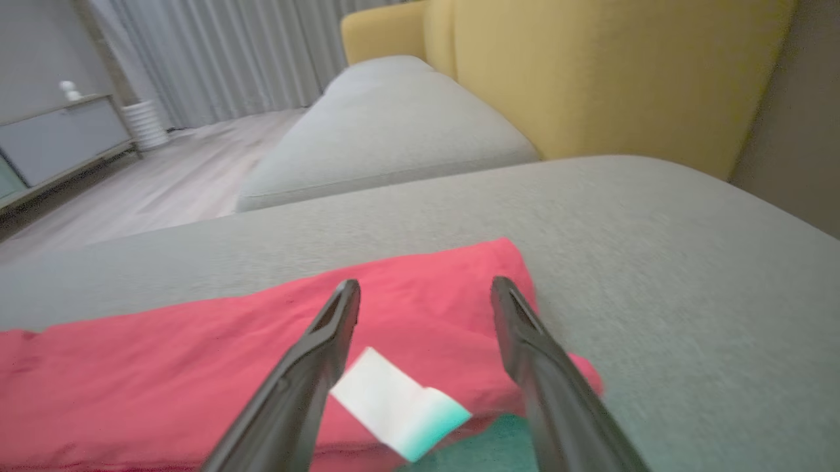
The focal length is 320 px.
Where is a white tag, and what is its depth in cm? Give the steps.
Position in the image: (407, 412)
Edges: (375, 436), (416, 382)
Size in the image = √((416 - 375)² + (436 - 382)²) = 68 px
Real size ≈ 2.6 cm
Distance from the camera = focal length × real size / size in the image = 320 × 2.6 / 68 = 12.2 cm
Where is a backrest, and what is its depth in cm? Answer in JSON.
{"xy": [617, 76], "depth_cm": 43.7}
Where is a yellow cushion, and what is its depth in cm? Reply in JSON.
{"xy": [438, 28], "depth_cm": 151.2}
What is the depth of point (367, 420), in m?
0.127
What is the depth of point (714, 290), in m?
0.188
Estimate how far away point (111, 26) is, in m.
2.622
